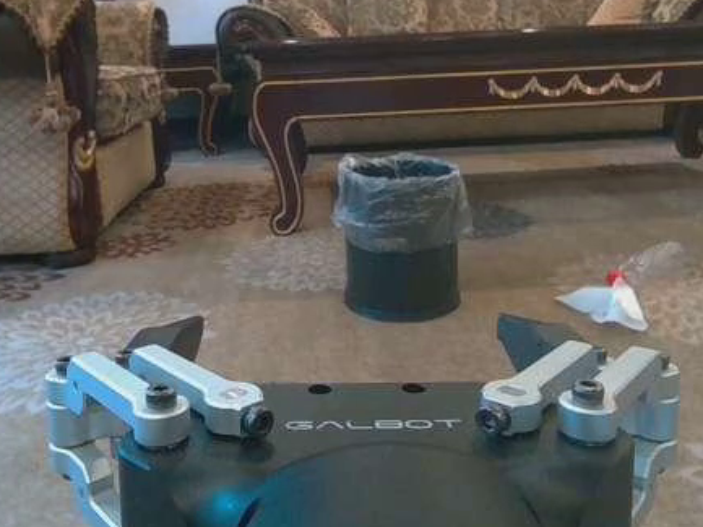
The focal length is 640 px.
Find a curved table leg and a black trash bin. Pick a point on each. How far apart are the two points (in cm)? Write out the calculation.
Curved table leg: pixel (690, 115), depth ≈ 235.5 cm
Black trash bin: pixel (401, 209), depth ≈ 112.3 cm
Offset across the image ≈ 126.7 cm
Depth offset = 235.5 − 112.3 = 123.2 cm
Straight-line distance = √(offset across the image² + depth offset²) = √(126.7² + 123.2²) = 176.7 cm
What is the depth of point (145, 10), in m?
2.23
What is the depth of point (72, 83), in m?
1.49
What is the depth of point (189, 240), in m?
1.71
